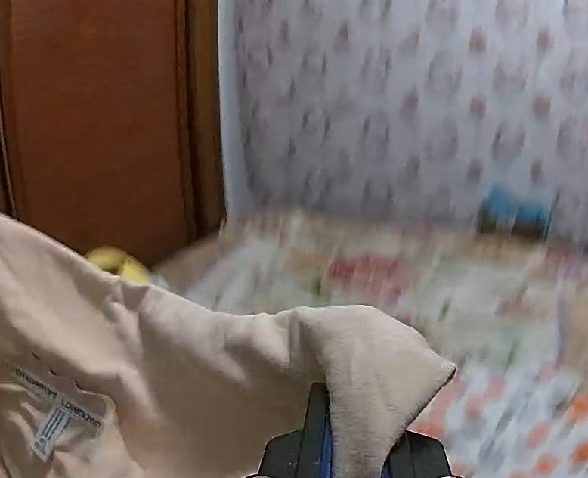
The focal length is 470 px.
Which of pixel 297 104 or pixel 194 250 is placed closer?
pixel 194 250

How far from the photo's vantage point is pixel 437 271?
1129 mm

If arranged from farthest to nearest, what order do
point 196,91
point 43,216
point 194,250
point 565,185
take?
point 565,185
point 196,91
point 194,250
point 43,216

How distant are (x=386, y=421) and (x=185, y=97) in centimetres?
159.2

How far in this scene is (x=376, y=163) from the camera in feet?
7.375

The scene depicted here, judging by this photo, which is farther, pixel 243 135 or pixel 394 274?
pixel 243 135

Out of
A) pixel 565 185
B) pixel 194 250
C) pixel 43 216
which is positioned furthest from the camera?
pixel 565 185

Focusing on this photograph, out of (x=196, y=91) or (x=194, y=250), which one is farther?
(x=196, y=91)

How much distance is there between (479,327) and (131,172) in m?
1.079

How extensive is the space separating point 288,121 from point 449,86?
84.0 cm

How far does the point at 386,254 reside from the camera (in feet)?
4.058

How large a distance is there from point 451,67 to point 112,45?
4.688 ft

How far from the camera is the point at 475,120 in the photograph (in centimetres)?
195.6

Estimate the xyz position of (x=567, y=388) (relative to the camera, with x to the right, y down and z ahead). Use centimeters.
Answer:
(43.3, 23.4, 62.7)

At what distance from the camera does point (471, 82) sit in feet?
6.250

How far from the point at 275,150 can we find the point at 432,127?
0.842 m

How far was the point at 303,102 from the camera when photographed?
7.585ft

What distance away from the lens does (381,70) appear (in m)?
2.078

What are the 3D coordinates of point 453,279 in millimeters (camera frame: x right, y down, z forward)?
(382, 95, 1083)

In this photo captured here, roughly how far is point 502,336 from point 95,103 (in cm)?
116.6

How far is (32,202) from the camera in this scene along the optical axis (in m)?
1.049

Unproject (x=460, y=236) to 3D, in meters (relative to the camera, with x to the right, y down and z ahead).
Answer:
(0.490, -0.012, 1.325)

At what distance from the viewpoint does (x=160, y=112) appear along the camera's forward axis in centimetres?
144.6
